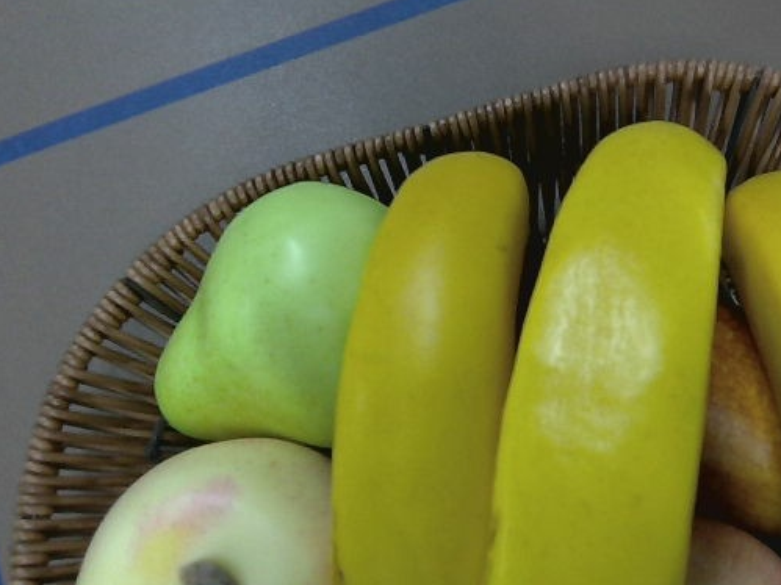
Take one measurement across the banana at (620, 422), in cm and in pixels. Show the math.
Physical span ≈ 3.5 cm
Edges: (506, 409), (702, 432)
Span in pixels = √((702 − 506)² + (432 − 409)²) = 197 px
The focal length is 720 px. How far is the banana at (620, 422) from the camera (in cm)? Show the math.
Depth = focal length × physical span / span in pixels = 720 × 3.5 / 197 = 12.8 cm
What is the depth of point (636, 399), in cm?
12.4
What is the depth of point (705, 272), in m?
0.135
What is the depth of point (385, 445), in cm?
13.7
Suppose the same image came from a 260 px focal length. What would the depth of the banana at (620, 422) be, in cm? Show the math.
Depth = focal length × physical span / span in pixels = 260 × 3.5 / 197 = 4.6 cm
